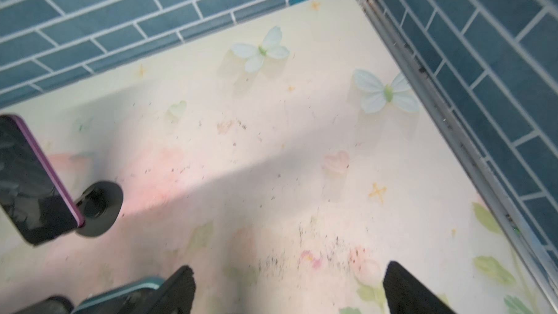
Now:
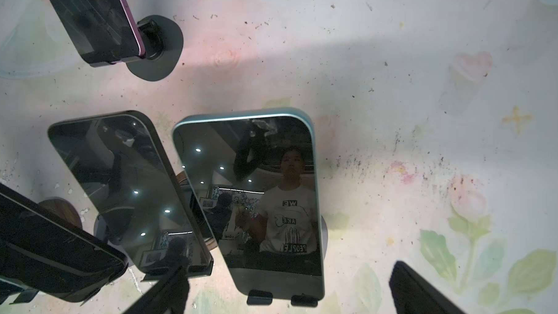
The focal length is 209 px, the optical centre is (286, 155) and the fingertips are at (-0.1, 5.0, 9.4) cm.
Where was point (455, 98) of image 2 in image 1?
[332, 188]
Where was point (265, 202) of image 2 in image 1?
out of view
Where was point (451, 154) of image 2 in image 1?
[342, 232]
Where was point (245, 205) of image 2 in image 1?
out of view
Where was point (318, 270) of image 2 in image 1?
out of view
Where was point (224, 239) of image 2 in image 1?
out of view
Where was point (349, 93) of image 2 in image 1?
[257, 204]
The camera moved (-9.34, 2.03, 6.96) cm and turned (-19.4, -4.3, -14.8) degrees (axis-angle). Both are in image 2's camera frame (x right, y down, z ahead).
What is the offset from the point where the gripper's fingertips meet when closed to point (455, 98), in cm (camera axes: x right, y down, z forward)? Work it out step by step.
Match in image 1: (332, 188)
Lens distortion: small
Without the rotation = (332, 188) rotated by (19.4, 4.3, 14.8) degrees = (347, 130)
Disparity in x = 347 − 455 = -108 px
Pixels from centre = 347 − 286 = 61 px
Depth = (focal length × move right − pixels from centre × move ahead) ÷ disparity = (209 × (-9.34) − 61 × 6.96) ÷ (-108) = (-1952.06 − 424.56) ÷ (-108) = -2376.62 ÷ (-108) = 22.0 cm
Right of the camera ≈ 17.9 cm
Down from the camera ≈ -5.7 cm
From the fingertips = (right, down, depth) − fingertips = (17.9, -5.7, 22.0) − (-0.1, 5.0, 9.4) = (18.0, -10.7, 12.6) cm
Between the fingers? no
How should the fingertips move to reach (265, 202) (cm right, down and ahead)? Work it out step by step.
Match in image 1: out of view, so can't triangulate
Depth ≈ 11.6 cm
Right of the camera = (x − centre x) × depth ÷ focal length = (265 − 286) × 11.6 ÷ 209 = -1.2 cm
Down from the camera = (y − centre y) × depth ÷ focal length = (202 − 155) × 11.6 ÷ 209 = 2.6 cm
From the fingertips = (right, down, depth) − fingertips = (-1.2, 2.6, 11.6) − (-0.1, 5.0, 9.4) = (-1.1, -2.4, 2.2) cm
Between the fingers? no
